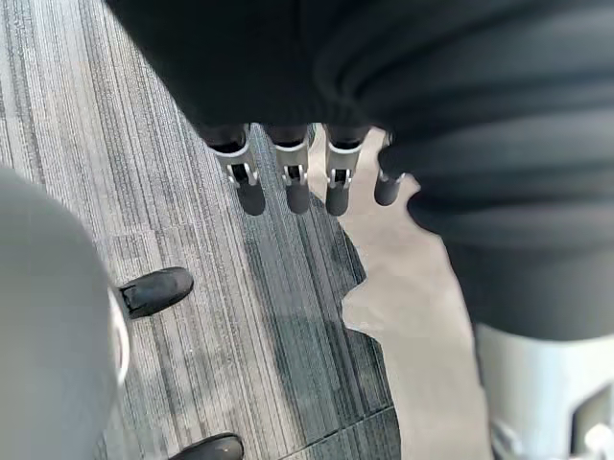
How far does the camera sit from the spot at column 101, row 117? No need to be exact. 50 cm
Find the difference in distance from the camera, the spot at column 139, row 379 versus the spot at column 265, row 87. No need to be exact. 40 cm
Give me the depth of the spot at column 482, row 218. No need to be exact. 6 cm
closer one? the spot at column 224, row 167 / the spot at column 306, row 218 the spot at column 224, row 167
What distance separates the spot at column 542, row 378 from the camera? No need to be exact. 7 cm
